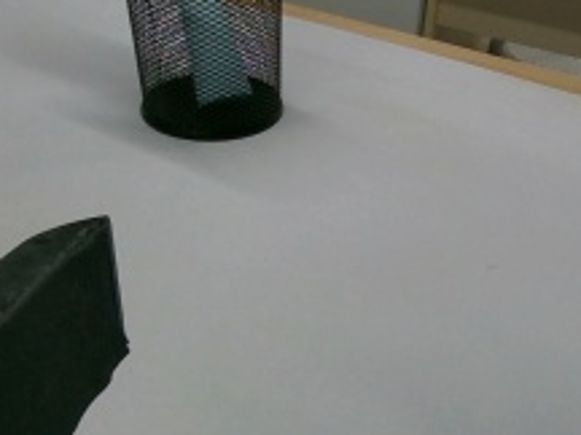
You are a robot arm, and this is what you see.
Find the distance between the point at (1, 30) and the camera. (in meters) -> 0.453 meters
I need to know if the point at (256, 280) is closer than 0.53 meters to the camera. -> Yes
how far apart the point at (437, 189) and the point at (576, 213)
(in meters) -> 0.068 meters
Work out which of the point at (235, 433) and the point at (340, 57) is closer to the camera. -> The point at (235, 433)
